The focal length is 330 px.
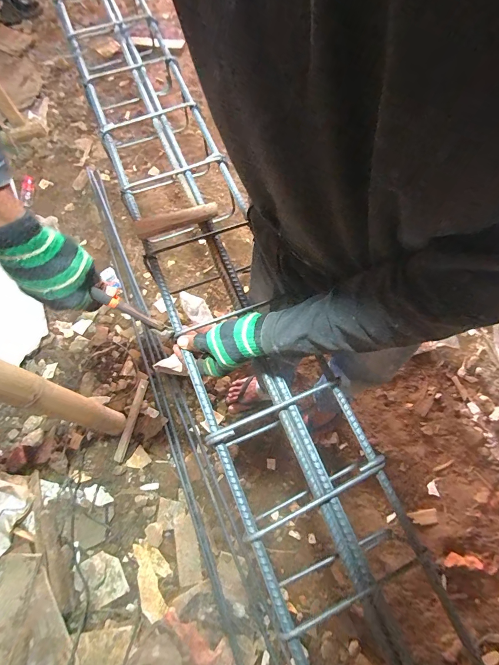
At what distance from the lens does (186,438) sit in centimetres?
119.9

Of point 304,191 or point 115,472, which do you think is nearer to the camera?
point 304,191

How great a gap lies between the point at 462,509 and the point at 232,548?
2.526 feet

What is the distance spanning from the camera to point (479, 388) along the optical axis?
50.00 inches

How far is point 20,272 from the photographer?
1.251 ft

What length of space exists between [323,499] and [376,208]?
0.355m

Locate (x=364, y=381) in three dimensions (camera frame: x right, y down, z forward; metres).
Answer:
(0.253, 0.107, 0.736)

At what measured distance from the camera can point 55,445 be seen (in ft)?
3.977

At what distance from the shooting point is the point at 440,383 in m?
1.267

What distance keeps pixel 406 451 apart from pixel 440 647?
1.841ft

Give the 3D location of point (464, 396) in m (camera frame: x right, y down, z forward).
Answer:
(0.808, 0.242, 1.257)

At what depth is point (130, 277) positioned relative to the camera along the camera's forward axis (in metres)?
1.411

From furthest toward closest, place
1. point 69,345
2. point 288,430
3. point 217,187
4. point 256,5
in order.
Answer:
point 217,187 > point 69,345 > point 288,430 > point 256,5

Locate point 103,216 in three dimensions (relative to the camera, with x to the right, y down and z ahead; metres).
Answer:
(-0.667, -0.530, 1.525)

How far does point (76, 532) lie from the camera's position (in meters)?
1.098

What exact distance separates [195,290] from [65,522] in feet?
3.035

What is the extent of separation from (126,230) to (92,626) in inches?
56.38

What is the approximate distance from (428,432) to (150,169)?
159.4 cm

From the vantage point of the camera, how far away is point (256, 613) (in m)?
1.041

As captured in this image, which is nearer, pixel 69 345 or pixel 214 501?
pixel 214 501

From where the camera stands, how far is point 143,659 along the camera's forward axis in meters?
0.917

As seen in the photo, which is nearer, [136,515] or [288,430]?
[288,430]

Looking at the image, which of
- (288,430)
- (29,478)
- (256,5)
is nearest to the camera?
(256,5)
